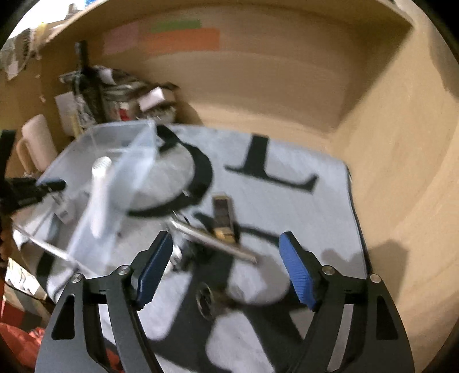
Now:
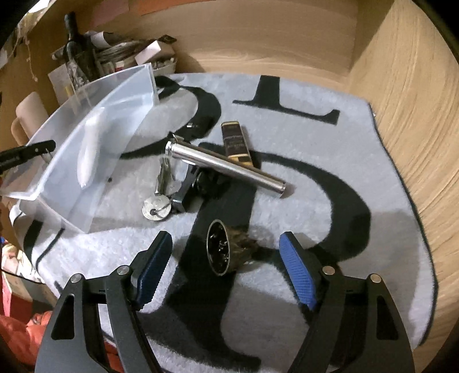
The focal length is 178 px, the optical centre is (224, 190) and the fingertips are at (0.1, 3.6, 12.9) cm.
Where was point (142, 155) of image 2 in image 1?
[146, 216]
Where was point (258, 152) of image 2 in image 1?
[240, 224]
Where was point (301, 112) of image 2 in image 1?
[283, 180]
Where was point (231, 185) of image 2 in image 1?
[216, 255]
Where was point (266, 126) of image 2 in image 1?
[249, 197]
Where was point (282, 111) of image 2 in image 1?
[266, 179]
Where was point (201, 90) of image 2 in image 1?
[198, 151]
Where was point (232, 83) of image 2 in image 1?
[225, 144]
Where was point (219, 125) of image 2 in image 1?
[210, 195]
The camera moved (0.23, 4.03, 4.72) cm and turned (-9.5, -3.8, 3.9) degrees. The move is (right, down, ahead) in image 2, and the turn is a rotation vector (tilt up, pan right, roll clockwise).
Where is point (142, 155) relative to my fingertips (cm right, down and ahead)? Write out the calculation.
Same point in image 1: (146, 216)
Lens distortion: too large to triangulate
Depth by eye ≈ 17.2 cm
Right of the camera ≈ -8.7 cm
Down from the camera ≈ -3.8 cm
From the fingertips = (right, down, depth) − fingertips = (-8.7, -3.8, 17.2) − (0.1, 3.6, 12.9) = (-8.8, -7.4, 4.3) cm
Would the fingertips close on that exact spot? no
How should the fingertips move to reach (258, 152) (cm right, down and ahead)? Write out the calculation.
Same point in image 1: (240, 224)
Lens distortion: small
Corrected for the turn = (240, 224) rotated by (9.5, 3.8, -3.9) degrees = (253, 193)
Parallax in y = 193 − 152 = 41 px
Pixels from centre = 193 − 190 = 3 px
Depth = (focal length × move down − pixels from centre × move ahead) / parallax = (178 × 4.03 − 3 × 4.72) / 41 = (717.34 − 14.16) / 41 = 703.18 / 41 = 17.2 cm
Right of the camera ≈ 3.4 cm
Down from the camera ≈ -3.8 cm
From the fingertips = (right, down, depth) − fingertips = (3.4, -3.8, 17.2) − (0.1, 3.6, 12.9) = (3.3, -7.4, 4.3) cm
Would the fingertips close on that exact spot? no
